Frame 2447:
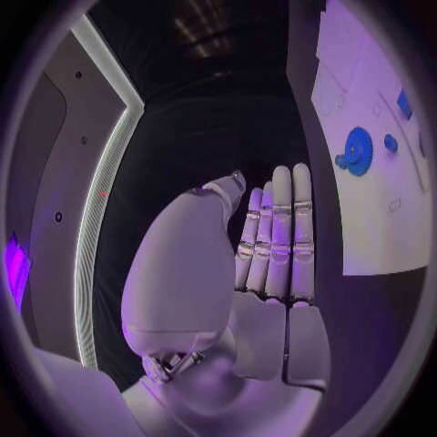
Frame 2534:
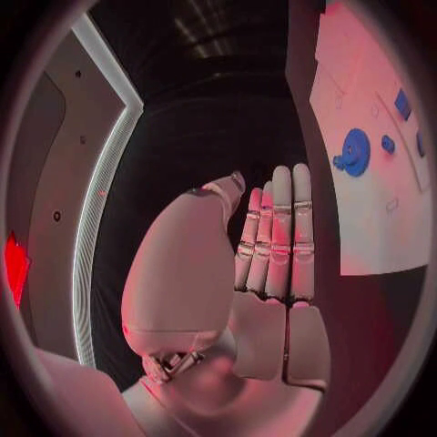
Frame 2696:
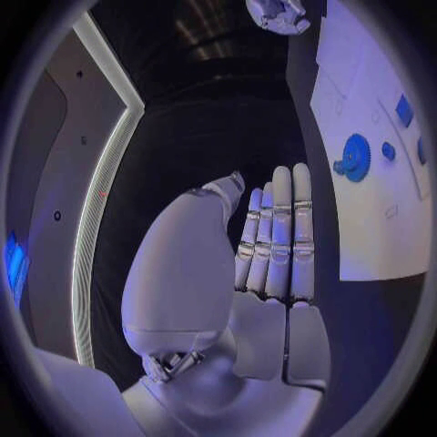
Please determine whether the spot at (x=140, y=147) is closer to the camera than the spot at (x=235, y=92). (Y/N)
N
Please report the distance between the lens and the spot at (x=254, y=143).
approximately 68.3 cm
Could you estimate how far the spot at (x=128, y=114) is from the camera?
approximately 110.7 cm
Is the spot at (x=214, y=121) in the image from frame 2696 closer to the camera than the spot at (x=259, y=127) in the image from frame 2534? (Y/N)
N
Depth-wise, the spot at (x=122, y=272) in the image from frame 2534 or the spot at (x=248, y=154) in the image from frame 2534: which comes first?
the spot at (x=248, y=154) in the image from frame 2534
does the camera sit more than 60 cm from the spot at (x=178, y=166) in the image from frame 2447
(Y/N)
Y
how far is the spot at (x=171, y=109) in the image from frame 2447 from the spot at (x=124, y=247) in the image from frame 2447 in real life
approximately 118.5 cm
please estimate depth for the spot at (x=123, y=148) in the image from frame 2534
approximately 118.9 cm
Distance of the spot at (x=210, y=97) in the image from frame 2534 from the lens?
approximately 88.6 cm
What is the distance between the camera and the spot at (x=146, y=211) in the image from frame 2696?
approximately 85.1 cm
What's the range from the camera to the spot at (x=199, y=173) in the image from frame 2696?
approximately 75.9 cm
